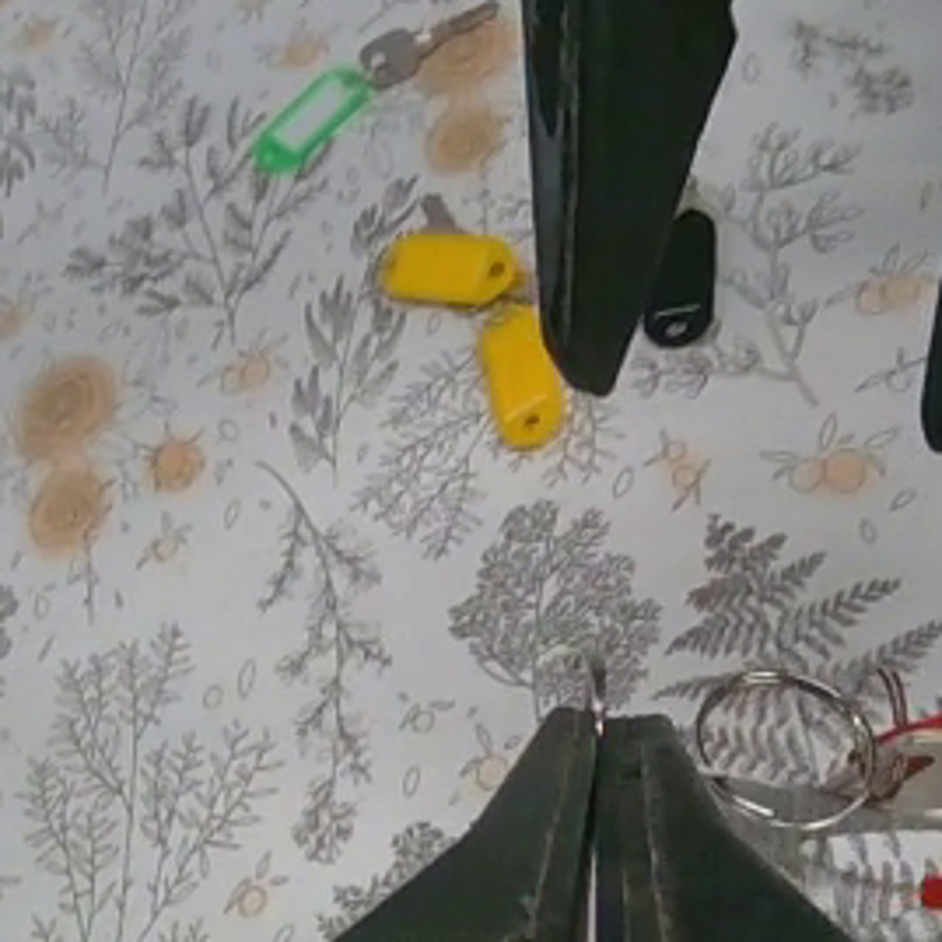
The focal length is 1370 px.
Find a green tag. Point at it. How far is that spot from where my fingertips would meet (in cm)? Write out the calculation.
Where the fingertips would meet: pixel (590, 745), depth ≈ 14.9 cm
Green tag: pixel (341, 92), depth ≈ 47.9 cm
Forward = object depth - fingertip depth = 47.9 - 14.9 = 33.0 cm
Right of the fingertips ≈ -9.6 cm
Down from the fingertips ≈ -18.9 cm
Distance = sqrt(forward^2 + right^2 + down^2) = sqrt(33.0^2 + (-9.6)^2 + (-18.9)^2) = 39.2 cm
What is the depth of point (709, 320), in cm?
39.2
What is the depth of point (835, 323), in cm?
38.3
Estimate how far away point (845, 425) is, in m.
0.369
